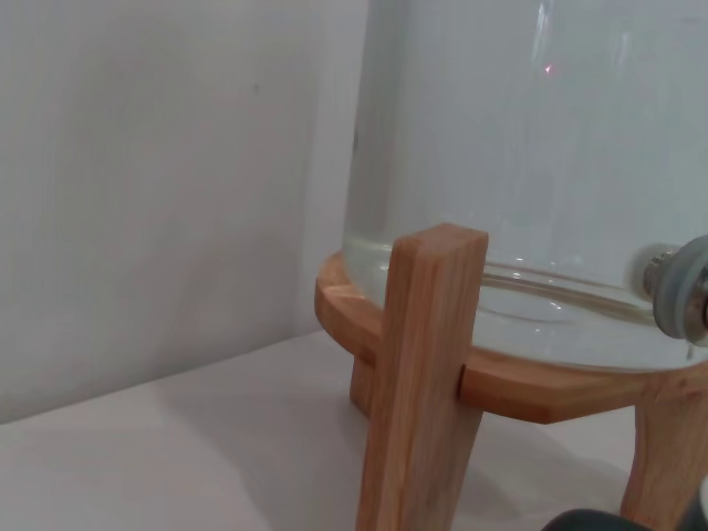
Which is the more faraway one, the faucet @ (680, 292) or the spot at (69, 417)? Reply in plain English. That's the spot at (69, 417).
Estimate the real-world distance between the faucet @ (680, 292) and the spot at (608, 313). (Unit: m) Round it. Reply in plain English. Around 0.03 m.
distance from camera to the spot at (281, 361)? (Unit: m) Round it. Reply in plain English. 0.42 m.
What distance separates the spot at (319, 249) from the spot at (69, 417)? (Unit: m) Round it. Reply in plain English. Estimated: 0.20 m.
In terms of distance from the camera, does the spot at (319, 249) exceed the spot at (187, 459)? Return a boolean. true
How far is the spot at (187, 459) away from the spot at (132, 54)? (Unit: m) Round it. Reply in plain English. Close to 0.20 m.
